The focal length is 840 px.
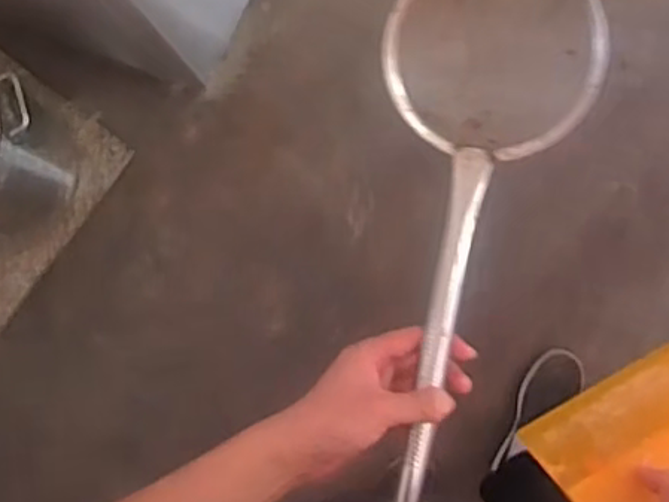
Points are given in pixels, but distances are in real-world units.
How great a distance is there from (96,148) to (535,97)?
1.283m

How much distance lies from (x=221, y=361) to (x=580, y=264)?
2.353ft

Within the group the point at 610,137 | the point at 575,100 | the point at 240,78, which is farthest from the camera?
the point at 240,78

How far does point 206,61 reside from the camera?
1699mm

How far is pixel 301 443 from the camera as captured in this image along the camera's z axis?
23.45 inches

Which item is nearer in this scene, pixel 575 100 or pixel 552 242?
pixel 575 100

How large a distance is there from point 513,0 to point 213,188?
43.61 inches

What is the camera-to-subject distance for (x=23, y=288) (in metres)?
1.756

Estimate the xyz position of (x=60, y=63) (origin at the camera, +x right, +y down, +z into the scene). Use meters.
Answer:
(-0.578, -0.396, 1.779)

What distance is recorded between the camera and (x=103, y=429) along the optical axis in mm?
1721

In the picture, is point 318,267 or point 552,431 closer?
point 552,431

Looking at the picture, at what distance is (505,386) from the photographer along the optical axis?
1.621m

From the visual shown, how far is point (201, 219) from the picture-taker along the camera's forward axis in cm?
167.3

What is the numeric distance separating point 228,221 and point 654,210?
2.652 feet

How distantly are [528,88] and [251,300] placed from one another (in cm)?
106.7

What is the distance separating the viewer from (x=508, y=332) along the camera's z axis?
162.0cm

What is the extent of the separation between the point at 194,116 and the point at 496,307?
72.9 centimetres

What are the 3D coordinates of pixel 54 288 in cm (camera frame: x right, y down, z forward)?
(-58.9, 7.8, 176.6)

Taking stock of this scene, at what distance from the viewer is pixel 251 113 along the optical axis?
69.37 inches

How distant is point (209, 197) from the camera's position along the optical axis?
1.668 metres

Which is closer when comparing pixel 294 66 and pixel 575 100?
pixel 575 100

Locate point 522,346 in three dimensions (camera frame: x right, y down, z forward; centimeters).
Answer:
(36.0, 18.3, 161.2)

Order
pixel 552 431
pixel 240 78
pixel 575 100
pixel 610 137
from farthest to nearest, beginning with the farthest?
pixel 240 78 → pixel 610 137 → pixel 552 431 → pixel 575 100
